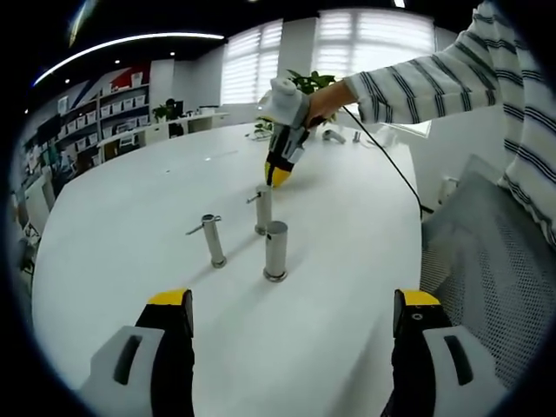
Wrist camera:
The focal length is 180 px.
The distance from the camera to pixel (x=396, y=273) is 19.6 cm.
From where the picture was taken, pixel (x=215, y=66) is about 313.9 cm away.
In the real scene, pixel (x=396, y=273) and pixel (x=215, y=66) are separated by 505.7 cm, point to point.
